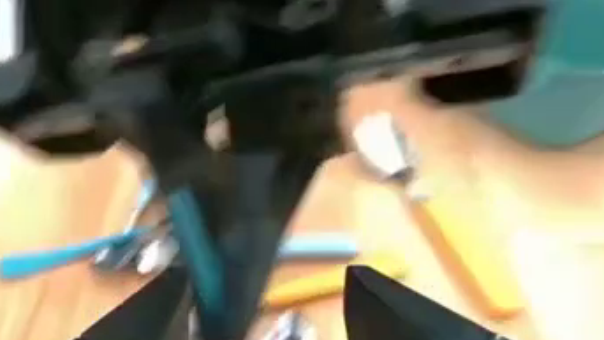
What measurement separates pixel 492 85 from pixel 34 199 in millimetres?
348

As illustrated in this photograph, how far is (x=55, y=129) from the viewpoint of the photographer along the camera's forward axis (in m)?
0.195

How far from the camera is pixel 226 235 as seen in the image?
0.163 metres

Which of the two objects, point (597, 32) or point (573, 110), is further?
point (597, 32)

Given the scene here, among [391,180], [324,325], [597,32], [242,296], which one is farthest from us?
[597,32]

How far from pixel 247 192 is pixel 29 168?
346 mm

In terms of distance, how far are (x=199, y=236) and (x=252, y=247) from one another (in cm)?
1.6

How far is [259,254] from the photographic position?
0.168 meters

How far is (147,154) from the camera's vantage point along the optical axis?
16.8cm

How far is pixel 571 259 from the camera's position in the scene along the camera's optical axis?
1.299ft

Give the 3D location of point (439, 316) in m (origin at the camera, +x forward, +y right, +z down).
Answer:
(0.085, 0.019, 0.021)

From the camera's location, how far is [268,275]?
6.84 inches

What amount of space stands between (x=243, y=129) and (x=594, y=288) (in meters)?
0.301

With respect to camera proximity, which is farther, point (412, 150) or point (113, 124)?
point (412, 150)

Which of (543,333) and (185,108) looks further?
(543,333)

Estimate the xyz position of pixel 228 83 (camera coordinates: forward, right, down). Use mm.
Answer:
(165, -22, -25)

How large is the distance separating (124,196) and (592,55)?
428 millimetres

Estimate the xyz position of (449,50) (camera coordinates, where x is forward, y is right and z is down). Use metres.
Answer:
(0.163, 0.039, -0.032)

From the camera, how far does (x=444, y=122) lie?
1.677 feet

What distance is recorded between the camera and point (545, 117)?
468 millimetres

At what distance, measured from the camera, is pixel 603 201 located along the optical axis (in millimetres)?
442

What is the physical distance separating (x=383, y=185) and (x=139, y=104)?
0.301m

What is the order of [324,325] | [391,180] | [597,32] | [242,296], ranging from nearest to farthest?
[242,296] < [324,325] < [391,180] < [597,32]
